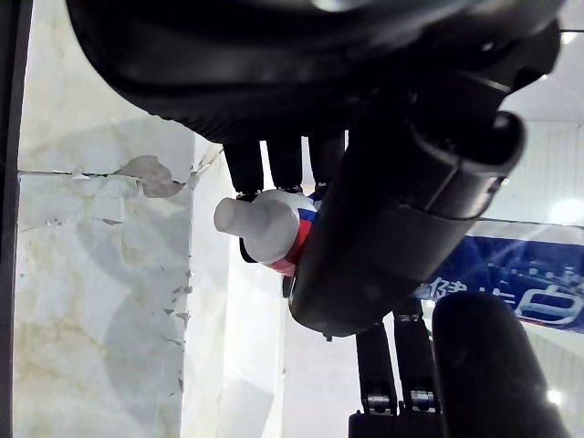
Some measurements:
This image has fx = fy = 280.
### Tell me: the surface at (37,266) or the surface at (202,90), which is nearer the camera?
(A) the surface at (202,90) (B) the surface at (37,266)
(A)

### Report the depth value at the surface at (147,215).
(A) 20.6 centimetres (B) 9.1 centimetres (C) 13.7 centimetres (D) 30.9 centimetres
(A)

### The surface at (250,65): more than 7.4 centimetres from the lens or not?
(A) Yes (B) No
(B)

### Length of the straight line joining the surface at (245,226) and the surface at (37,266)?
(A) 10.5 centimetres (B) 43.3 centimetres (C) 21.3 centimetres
(C)

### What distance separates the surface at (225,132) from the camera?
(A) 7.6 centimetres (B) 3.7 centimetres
(A)

